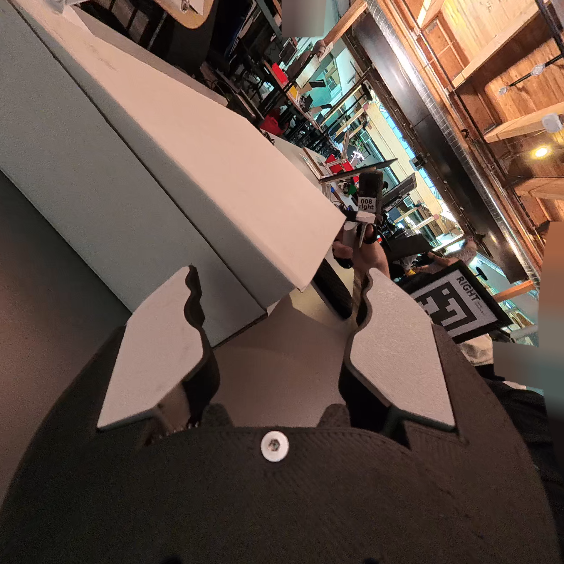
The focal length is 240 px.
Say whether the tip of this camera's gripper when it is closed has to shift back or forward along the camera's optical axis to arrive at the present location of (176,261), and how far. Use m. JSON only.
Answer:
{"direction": "forward", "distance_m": 0.021}

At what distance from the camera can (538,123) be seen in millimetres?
3317

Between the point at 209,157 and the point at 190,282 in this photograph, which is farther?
the point at 209,157

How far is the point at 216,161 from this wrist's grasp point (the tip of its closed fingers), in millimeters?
107

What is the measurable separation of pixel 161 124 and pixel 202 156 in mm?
29

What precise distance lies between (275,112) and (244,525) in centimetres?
527.9

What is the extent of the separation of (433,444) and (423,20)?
22.128 ft

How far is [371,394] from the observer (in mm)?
64

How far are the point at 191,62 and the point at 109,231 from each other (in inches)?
55.98

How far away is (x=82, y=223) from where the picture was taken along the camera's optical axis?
0.562ft

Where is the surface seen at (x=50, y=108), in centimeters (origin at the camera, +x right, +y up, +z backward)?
(-14.3, 10.7, -14.6)

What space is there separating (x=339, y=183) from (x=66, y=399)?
8.376 feet

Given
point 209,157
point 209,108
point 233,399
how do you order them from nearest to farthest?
point 209,157
point 233,399
point 209,108

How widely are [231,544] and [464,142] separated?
22.634 feet

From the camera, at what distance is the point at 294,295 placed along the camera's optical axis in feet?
1.424

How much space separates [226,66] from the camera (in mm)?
2526

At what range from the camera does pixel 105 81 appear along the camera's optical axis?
14.1cm

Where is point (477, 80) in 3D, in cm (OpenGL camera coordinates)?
(367.2, 378.8, -444.4)

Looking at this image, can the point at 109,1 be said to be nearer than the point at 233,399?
No

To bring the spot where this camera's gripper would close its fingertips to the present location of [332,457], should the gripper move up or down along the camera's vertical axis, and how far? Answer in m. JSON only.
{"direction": "down", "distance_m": 0.045}

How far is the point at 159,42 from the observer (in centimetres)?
90.8

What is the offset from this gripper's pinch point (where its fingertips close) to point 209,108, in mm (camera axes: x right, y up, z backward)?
(-79, 182, -117)

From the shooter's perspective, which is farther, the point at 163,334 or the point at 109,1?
the point at 109,1

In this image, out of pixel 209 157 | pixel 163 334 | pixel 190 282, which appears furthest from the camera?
pixel 209 157

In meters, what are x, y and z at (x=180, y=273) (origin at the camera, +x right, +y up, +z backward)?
(-0.049, 0.004, -0.115)

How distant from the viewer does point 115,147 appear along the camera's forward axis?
0.477 ft

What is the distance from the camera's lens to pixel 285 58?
152.35 inches
